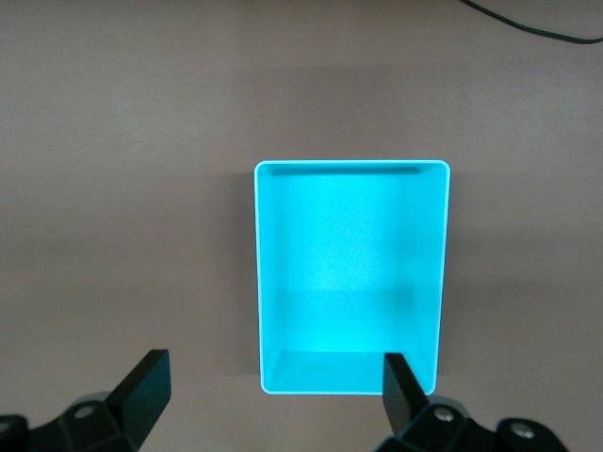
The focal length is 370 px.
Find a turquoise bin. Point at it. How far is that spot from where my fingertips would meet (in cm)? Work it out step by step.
Where the fingertips would meet: at (279, 360), depth ≈ 16.4 cm
Turquoise bin: at (350, 231), depth ≈ 55.9 cm
Forward = object depth - fingertip depth = 55.9 - 16.4 = 39.5 cm
Right of the fingertips ≈ 8.3 cm
Down from the fingertips ≈ -5.4 cm
Distance = √(forward² + right² + down²) = √(39.5² + 8.3² + (-5.4)²) = 40.7 cm
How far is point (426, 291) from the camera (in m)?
0.521
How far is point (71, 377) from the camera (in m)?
0.623
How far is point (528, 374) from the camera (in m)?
0.591
